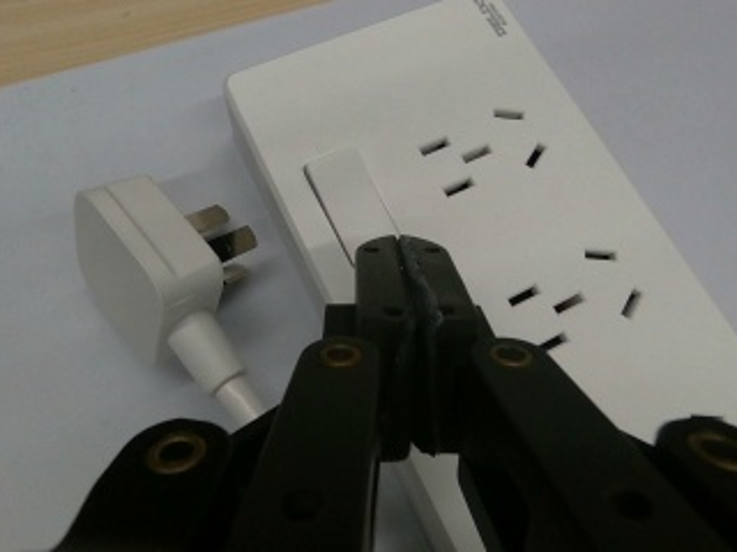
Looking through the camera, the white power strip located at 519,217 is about 12 cm away.
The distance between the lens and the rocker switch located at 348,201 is 12 cm.
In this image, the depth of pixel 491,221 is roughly 12 cm.
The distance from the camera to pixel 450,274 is 9 cm.
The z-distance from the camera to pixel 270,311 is 14 cm.
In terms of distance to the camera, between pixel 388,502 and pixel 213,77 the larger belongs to pixel 213,77.
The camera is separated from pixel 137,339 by 12 cm.
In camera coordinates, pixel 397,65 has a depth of 14 cm.
